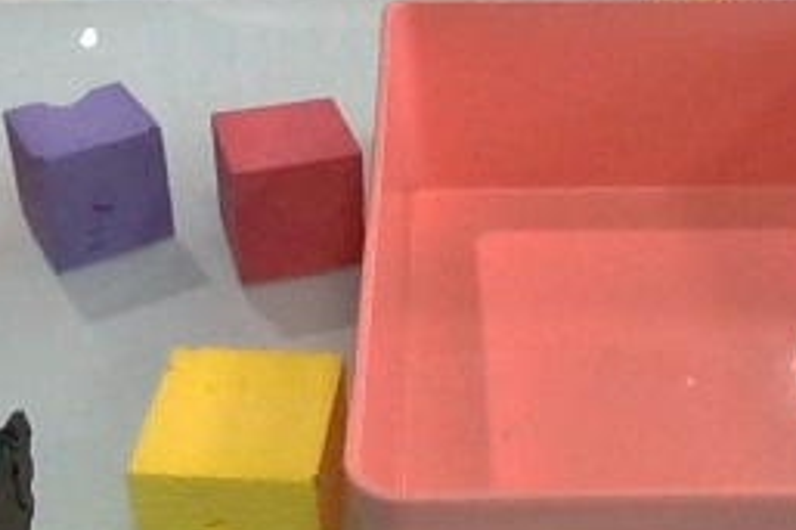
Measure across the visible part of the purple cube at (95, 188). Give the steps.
Physical size ≈ 7.5 cm
Edge pixels: (74, 102), (113, 256)
Size in the image = sqrt((113 - 74)^2 + (256 - 102)^2) = 159 px
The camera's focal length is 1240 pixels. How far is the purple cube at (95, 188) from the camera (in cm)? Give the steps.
Depth = focal length * physical size / size in the image = 1240 * 7.5 / 159 = 58.5 cm
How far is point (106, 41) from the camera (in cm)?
81.5
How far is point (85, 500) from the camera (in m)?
0.456
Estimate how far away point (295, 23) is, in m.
0.836
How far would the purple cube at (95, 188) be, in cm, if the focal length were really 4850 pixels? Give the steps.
Depth = focal length * physical size / size in the image = 4850 * 7.5 / 159 = 228.8 cm
